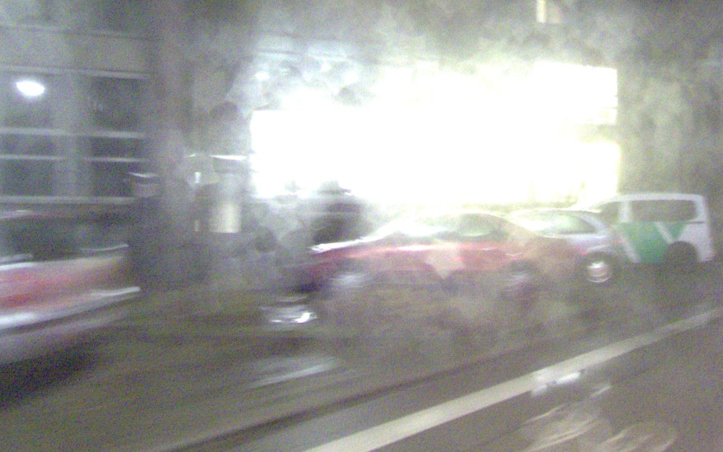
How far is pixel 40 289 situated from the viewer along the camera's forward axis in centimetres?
406

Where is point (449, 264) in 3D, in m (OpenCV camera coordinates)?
(1.33, 0.56, 8.02)

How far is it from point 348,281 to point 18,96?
13302 mm

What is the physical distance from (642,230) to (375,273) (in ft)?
23.3

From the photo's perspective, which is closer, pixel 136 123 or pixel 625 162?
pixel 136 123

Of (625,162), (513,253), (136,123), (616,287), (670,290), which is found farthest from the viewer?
(625,162)

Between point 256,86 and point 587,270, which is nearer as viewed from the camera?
point 587,270

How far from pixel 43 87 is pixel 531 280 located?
43.2 ft

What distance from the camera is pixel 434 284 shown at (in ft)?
26.3

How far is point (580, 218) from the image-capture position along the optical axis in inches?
395

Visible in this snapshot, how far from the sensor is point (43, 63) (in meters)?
11.8

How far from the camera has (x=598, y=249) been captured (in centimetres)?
979

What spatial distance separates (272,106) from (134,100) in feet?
13.5

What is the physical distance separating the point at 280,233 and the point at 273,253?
0.47 metres

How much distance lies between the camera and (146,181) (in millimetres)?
11056

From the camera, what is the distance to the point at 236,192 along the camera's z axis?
686 inches

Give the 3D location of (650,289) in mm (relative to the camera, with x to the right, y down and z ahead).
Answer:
(5027, 1054, 9095)

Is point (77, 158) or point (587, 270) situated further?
point (77, 158)

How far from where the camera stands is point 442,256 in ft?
26.4

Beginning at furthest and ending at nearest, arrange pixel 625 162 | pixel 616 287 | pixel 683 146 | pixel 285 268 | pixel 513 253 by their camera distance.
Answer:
pixel 683 146 > pixel 625 162 > pixel 285 268 > pixel 616 287 > pixel 513 253

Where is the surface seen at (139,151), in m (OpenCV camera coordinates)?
(-5.17, -1.67, 12.44)

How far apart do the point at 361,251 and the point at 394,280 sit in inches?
47.6

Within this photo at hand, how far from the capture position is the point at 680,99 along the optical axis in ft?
95.8
